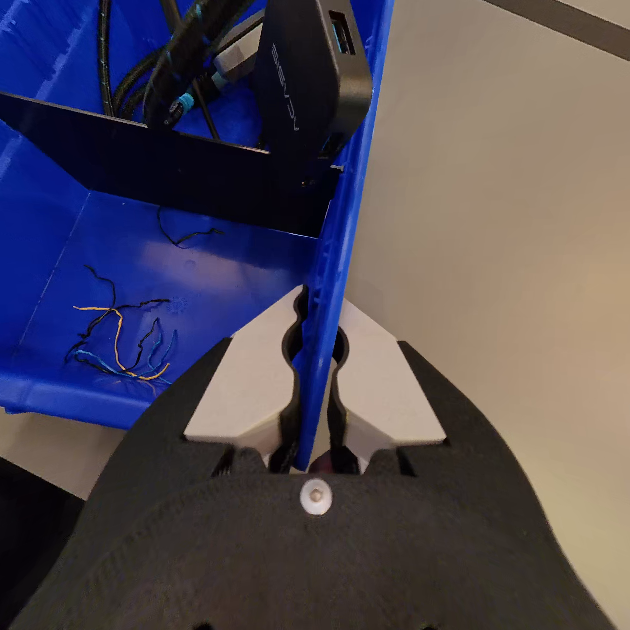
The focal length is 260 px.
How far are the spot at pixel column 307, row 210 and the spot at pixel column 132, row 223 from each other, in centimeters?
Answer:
13.7 centimeters
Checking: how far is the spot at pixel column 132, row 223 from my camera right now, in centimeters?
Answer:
20.0 centimeters
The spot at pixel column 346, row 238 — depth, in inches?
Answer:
4.2 inches
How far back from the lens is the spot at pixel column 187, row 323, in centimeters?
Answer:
18.8 centimeters
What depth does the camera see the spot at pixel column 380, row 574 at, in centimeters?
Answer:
4.1 centimeters
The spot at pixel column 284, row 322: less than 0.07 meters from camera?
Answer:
no
